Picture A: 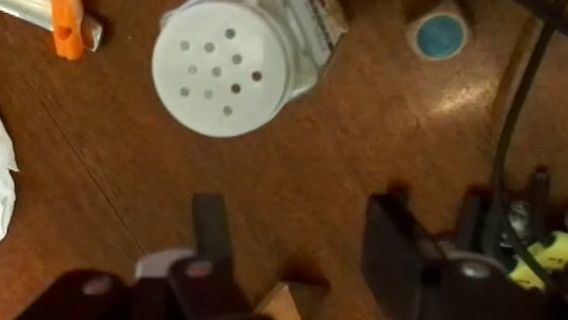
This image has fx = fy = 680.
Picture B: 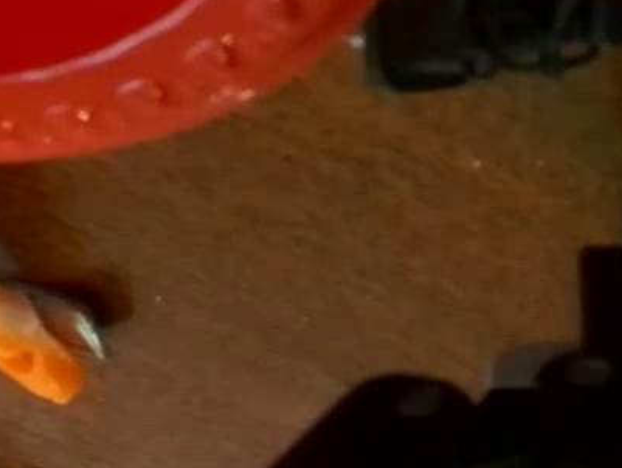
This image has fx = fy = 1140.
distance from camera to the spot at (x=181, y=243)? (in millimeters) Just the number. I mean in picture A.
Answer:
340
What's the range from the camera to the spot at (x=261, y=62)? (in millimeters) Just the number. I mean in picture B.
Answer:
128
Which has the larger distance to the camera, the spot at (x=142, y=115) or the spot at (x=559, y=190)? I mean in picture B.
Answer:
spot at (x=559, y=190)
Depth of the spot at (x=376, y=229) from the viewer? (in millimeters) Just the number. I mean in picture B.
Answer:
207
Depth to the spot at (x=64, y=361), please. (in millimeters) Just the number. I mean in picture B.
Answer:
239
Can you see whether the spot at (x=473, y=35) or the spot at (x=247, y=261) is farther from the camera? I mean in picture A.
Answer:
spot at (x=247, y=261)
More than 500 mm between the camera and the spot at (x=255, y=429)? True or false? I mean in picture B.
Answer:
false
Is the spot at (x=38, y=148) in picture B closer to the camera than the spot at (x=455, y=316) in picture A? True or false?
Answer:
false
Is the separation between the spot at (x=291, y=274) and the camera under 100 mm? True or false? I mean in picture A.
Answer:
false
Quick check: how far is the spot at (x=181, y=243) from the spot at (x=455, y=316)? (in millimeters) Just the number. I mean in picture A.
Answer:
239
